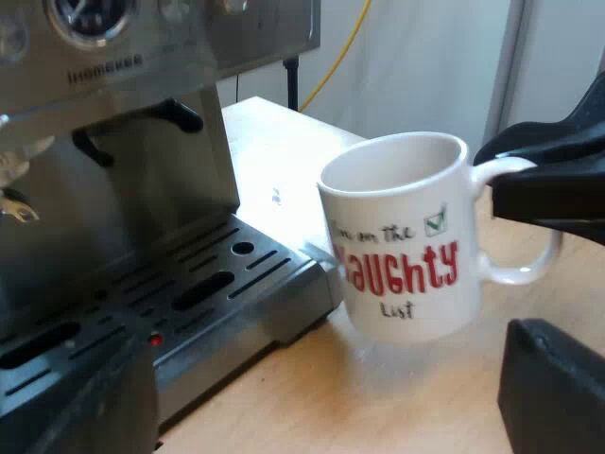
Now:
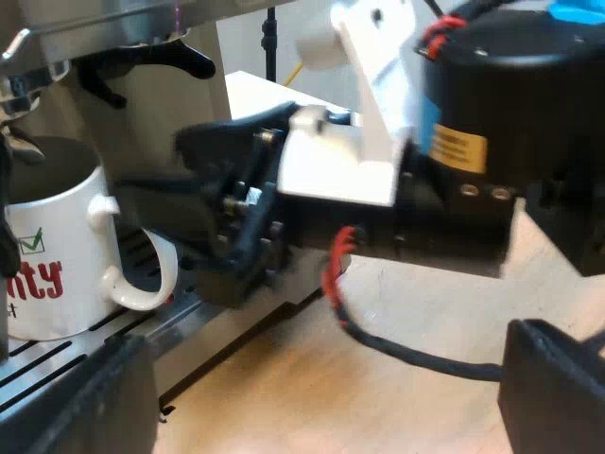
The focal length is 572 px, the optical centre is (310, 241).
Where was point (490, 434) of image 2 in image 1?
out of view
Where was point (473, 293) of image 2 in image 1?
[462, 331]
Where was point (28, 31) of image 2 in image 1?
[7, 117]
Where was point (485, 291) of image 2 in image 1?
[475, 329]
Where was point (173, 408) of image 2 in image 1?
[162, 443]
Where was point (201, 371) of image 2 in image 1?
[190, 408]
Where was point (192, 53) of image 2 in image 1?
[181, 109]
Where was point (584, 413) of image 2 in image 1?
on the gripper
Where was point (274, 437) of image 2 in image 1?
out of view
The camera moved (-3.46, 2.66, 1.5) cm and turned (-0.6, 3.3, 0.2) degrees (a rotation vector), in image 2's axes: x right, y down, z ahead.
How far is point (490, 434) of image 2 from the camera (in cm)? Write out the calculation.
Same point in image 1: out of view, so can't triangulate
Depth ≈ 36.7 cm
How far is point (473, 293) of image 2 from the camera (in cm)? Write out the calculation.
Same point in image 1: (462, 331)
Lens distortion: small
With the camera's turn undone = (462, 331) rotated by (0.6, -3.3, -0.2) degrees = (427, 323)
Parallax in x = 427 − 473 = -46 px
Pixels from centre = 427 − 310 = 117 px
Depth = (focal length × move right − pixels from centre × move ahead) ÷ parallax = (572 × (-3.46) − 117 × 1.5) ÷ (-46) = (-1979.12 − 175.5) ÷ (-46) = -2154.62 ÷ (-46) = 46.8 cm
